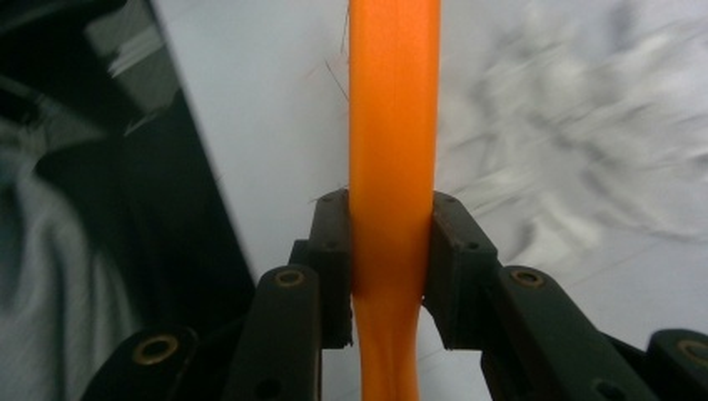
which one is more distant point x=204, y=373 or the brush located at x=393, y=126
The brush located at x=393, y=126.
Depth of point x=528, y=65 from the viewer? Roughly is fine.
~21 cm.
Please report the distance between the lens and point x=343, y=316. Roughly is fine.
~8 cm.
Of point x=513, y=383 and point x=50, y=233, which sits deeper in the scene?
Point x=50, y=233.
